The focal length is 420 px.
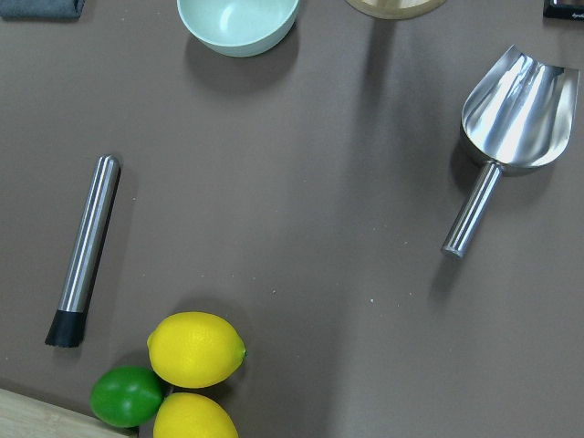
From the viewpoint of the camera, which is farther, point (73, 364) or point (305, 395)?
point (73, 364)

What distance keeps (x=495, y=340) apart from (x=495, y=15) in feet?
1.11

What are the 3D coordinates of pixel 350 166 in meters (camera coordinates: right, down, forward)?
(0.060, -0.053, 0.442)

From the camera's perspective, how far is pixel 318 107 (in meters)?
0.46

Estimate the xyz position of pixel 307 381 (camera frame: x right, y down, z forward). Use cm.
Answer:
(1.4, 15.7, 40.3)

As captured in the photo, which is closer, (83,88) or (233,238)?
(233,238)

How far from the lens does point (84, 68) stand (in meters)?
0.52

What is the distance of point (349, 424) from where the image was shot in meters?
0.39

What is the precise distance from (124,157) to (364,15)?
31.7cm

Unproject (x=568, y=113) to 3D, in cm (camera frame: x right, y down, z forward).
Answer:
(25.6, -9.7, 39.0)

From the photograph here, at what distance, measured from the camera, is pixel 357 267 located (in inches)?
16.49

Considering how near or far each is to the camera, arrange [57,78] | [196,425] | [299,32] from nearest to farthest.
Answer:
1. [196,425]
2. [299,32]
3. [57,78]

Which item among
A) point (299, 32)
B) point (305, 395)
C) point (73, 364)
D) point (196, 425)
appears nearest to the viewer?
point (196, 425)

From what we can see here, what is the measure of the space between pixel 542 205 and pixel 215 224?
12.84 inches

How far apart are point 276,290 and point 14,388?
0.30m

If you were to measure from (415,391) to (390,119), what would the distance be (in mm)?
270

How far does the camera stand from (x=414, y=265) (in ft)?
1.35

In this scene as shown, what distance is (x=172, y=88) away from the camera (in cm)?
49.2

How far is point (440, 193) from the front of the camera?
1.386 feet

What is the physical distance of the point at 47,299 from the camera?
0.46m

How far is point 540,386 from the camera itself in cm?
37.4

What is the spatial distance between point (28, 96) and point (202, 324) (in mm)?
374

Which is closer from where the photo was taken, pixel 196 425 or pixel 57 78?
pixel 196 425
